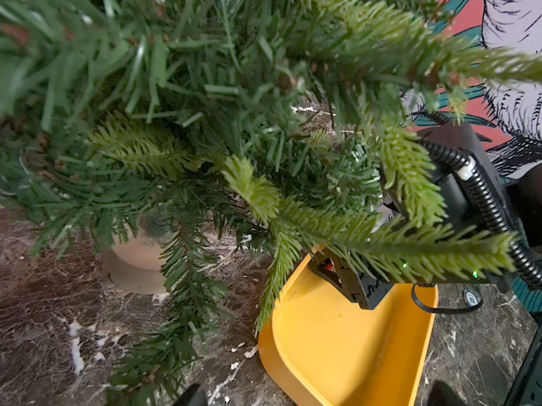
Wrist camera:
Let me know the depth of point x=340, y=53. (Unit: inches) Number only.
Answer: 3.5
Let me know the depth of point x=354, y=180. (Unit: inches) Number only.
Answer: 4.7
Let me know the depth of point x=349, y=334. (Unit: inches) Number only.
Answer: 14.4
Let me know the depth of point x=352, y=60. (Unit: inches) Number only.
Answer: 3.4
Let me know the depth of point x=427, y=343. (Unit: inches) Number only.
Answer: 12.5
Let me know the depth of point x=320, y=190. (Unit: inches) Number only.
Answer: 4.9
